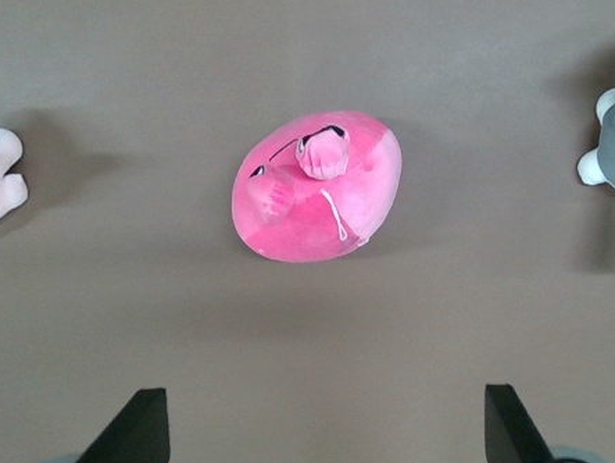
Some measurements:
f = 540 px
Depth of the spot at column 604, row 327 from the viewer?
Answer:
62.7 cm
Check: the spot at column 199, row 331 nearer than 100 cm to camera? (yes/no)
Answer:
yes
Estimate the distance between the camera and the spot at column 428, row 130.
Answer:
61.7 cm
